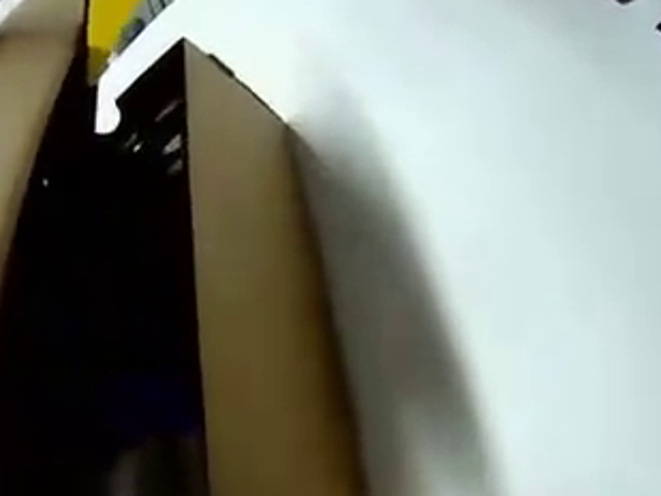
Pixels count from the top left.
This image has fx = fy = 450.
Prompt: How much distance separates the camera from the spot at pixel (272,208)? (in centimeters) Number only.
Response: 20.5

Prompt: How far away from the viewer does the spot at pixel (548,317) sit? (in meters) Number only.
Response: 0.154

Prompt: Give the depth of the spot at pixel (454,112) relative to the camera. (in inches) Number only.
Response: 8.7

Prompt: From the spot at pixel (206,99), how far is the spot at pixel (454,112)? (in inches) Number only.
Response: 4.8

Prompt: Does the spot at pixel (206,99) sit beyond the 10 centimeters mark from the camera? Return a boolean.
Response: True

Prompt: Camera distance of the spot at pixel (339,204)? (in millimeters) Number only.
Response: 236

